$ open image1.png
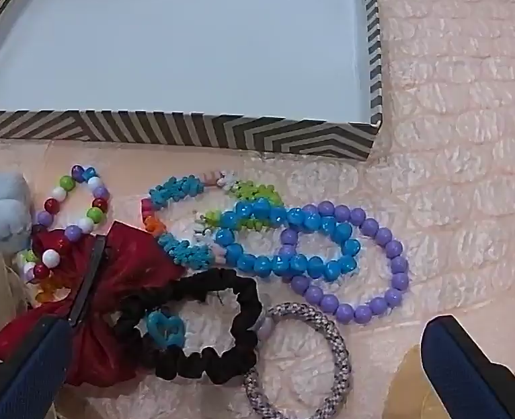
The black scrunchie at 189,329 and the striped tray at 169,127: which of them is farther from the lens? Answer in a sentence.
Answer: Measured from the camera, the farther of the black scrunchie at 189,329 and the striped tray at 169,127 is the striped tray.
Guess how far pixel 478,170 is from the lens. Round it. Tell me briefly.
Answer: The camera is separated from pixel 478,170 by 24 cm.
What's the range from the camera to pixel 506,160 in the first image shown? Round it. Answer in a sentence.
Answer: The depth of pixel 506,160 in the first image shown is 24 cm.
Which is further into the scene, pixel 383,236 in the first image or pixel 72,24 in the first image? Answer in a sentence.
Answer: Ranking pixel 383,236 in the first image and pixel 72,24 in the first image by depth, the farther comes out as pixel 72,24 in the first image.
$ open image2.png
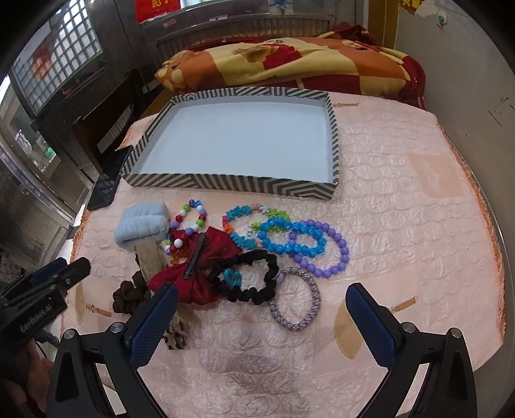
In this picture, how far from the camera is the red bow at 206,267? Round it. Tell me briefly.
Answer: The red bow at 206,267 sits 19 cm from the camera.
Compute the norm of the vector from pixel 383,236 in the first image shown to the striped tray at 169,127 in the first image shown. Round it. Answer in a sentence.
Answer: Pixel 383,236 in the first image shown and the striped tray at 169,127 in the first image shown are 13 cm apart.
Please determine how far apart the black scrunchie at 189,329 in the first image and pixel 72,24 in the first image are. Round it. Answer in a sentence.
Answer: distance from the black scrunchie at 189,329 in the first image to pixel 72,24 in the first image is roughly 29 cm
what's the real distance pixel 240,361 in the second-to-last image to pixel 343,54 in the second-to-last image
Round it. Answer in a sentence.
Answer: The 3D distance between pixel 240,361 in the second-to-last image and pixel 343,54 in the second-to-last image comes to 22 cm.
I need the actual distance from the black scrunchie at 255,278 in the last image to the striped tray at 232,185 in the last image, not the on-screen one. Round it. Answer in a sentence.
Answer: The black scrunchie at 255,278 in the last image and the striped tray at 232,185 in the last image are 12 cm apart.
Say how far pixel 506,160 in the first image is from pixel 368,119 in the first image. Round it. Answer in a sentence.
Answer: In the real scene, pixel 506,160 in the first image and pixel 368,119 in the first image are separated by 10 cm, point to point.
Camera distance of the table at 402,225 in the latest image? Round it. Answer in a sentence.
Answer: The camera's distance to the table at 402,225 in the latest image comes out to 21 cm.
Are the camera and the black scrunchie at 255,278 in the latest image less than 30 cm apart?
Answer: yes
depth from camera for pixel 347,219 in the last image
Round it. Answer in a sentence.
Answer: The camera's distance to pixel 347,219 in the last image comes out to 22 cm.
